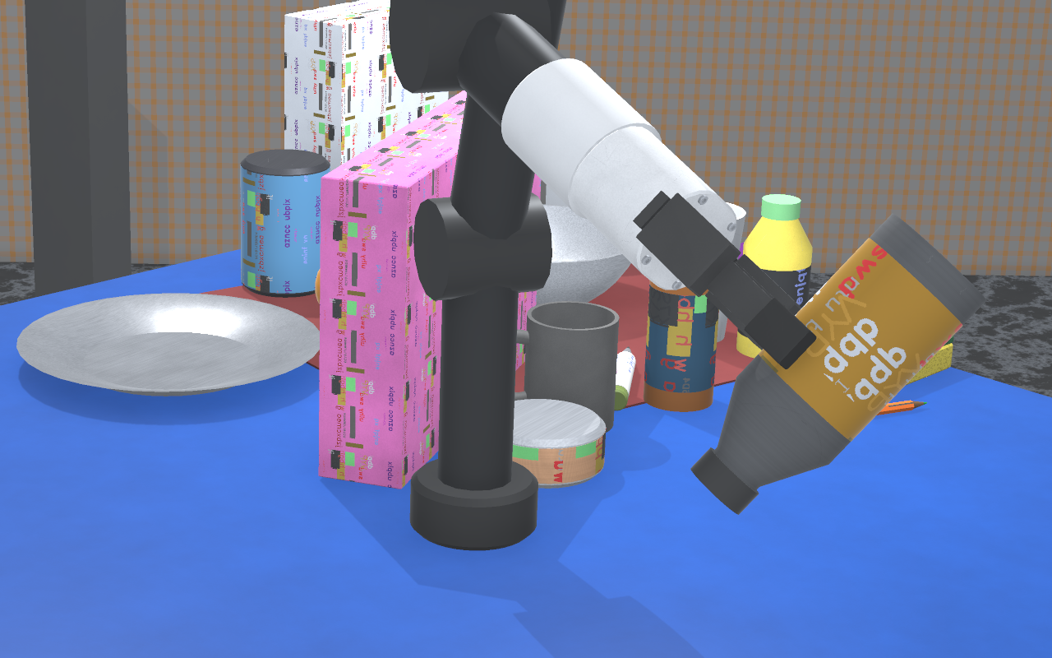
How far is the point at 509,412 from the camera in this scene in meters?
1.388

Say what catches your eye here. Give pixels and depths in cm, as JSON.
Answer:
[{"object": "plate", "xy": [168, 343], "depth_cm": 172.7}, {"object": "can", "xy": [558, 442], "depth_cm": 147.9}]

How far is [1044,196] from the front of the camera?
516.2 cm

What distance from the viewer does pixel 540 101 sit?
1.089 m

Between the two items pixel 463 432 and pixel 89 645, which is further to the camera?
pixel 463 432

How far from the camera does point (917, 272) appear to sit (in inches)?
37.91

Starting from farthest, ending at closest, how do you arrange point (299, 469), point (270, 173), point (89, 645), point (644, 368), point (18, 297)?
point (18, 297)
point (270, 173)
point (644, 368)
point (299, 469)
point (89, 645)

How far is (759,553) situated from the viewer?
1.402 m

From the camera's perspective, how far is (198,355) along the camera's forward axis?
170.2 centimetres

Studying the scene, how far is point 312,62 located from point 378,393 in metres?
0.504

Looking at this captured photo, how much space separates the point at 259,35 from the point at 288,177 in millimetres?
3162

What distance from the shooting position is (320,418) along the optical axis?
147.6 centimetres

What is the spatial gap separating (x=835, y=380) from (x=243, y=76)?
4.082 m

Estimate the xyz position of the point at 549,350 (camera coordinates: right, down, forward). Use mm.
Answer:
(16, 15, 1557)

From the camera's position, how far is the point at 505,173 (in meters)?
1.310

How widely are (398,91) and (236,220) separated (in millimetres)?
3161

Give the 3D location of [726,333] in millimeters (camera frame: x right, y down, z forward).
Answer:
(163, 4, 1806)

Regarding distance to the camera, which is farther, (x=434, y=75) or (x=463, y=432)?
(x=463, y=432)
